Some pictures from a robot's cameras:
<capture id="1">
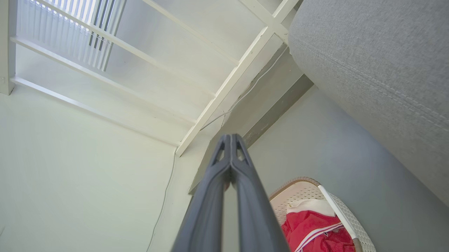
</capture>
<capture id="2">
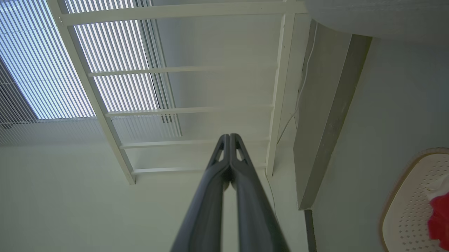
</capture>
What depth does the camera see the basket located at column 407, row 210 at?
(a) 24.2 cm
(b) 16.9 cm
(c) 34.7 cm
c
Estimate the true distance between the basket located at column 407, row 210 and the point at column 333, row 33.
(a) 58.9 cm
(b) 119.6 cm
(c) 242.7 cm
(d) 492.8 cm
a
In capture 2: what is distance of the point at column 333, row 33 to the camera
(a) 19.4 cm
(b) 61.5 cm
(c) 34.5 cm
b
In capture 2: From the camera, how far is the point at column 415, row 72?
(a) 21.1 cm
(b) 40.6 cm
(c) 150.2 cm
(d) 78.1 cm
b
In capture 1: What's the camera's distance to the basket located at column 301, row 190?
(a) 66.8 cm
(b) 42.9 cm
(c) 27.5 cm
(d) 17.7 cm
b
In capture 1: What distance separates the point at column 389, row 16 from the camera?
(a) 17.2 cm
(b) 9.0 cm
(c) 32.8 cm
a
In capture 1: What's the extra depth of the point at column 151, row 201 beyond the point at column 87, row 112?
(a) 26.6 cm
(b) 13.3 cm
b
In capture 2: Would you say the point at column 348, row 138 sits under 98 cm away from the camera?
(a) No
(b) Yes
b
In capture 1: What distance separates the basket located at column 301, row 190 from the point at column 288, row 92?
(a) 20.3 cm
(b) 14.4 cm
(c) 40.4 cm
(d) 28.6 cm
c
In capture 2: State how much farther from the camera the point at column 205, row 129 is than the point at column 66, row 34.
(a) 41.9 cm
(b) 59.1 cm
a
